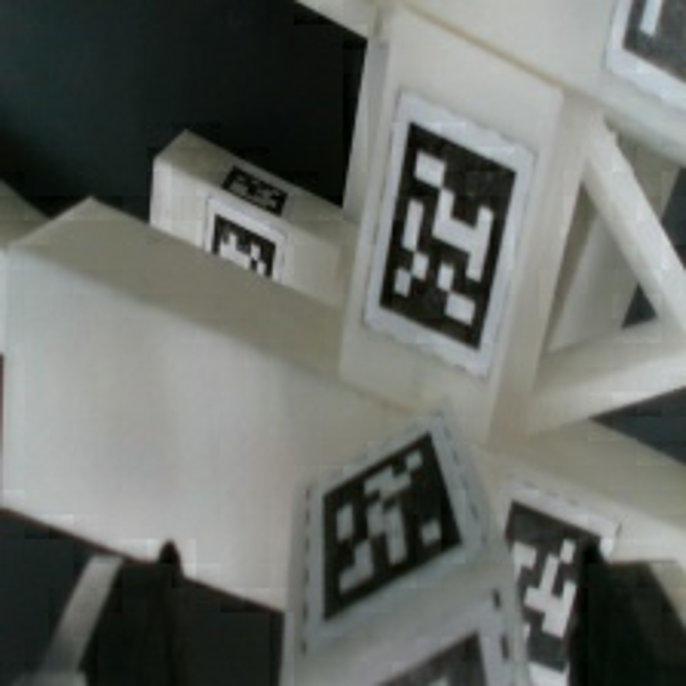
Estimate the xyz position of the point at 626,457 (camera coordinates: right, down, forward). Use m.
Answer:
(0.065, 0.016, 0.113)

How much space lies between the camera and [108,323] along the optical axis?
9.1cm

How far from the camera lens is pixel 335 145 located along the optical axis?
184 mm

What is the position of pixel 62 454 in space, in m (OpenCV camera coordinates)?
(-0.056, 0.013, 0.095)

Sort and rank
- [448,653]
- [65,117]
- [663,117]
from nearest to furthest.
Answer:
[448,653]
[663,117]
[65,117]

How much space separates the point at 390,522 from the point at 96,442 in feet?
0.20

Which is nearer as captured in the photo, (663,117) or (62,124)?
(663,117)

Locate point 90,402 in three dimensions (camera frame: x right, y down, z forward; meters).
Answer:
(-0.050, 0.007, 0.093)

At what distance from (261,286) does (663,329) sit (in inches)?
3.49

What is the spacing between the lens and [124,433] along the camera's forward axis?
95 millimetres

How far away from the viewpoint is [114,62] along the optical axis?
178 mm

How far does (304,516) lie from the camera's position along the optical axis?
8.4 cm

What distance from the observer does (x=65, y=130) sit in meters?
0.18

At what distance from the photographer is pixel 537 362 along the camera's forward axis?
103 millimetres

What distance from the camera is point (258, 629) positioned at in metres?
0.22

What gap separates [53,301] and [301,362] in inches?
1.82

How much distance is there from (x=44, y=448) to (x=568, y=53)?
0.11 metres

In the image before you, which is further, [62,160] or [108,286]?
[62,160]

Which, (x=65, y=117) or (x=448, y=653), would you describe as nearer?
(x=448, y=653)

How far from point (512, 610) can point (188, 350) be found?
62 mm

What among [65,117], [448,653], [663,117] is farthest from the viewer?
[65,117]

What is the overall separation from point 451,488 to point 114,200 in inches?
6.29

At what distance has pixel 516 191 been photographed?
3.47 inches
